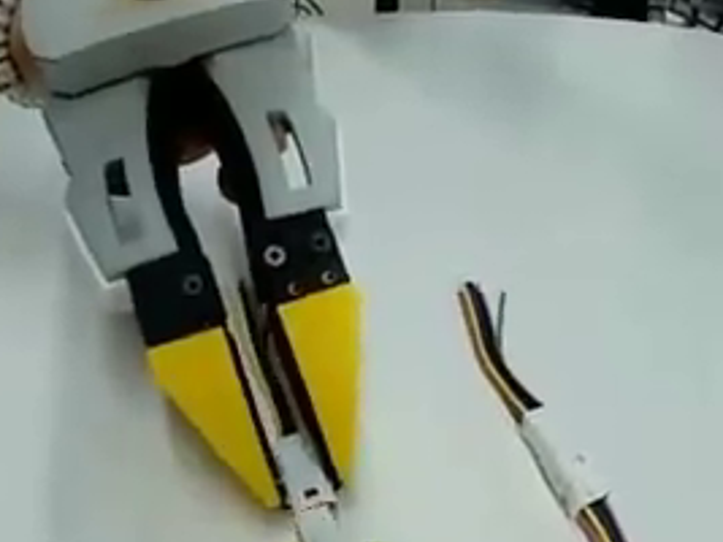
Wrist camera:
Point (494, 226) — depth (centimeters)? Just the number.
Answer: 26
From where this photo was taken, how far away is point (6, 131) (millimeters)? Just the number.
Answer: 361
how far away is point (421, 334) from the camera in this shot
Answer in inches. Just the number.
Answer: 8
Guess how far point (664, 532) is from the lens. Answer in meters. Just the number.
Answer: 0.14
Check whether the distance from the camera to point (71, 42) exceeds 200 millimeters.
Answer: No.
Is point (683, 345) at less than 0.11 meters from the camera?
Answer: No.
